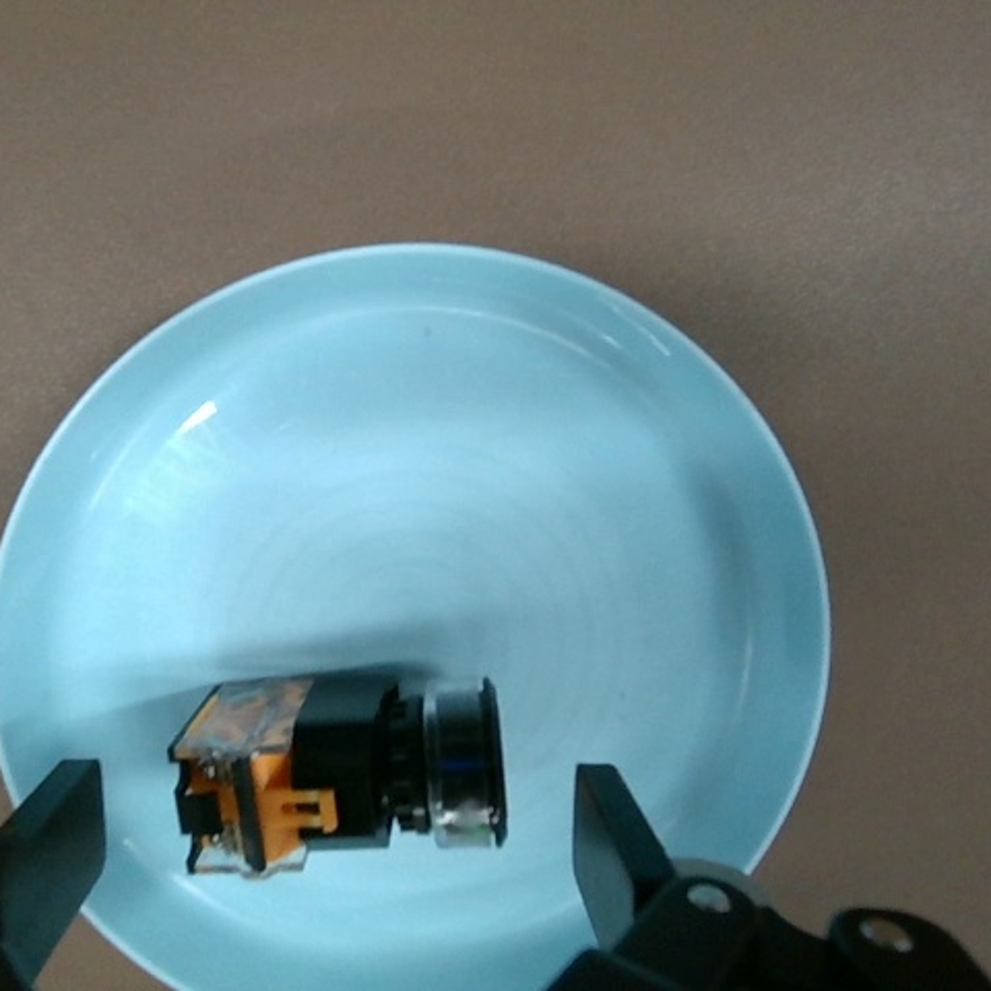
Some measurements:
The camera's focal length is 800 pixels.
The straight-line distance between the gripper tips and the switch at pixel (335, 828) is 7 millimetres.
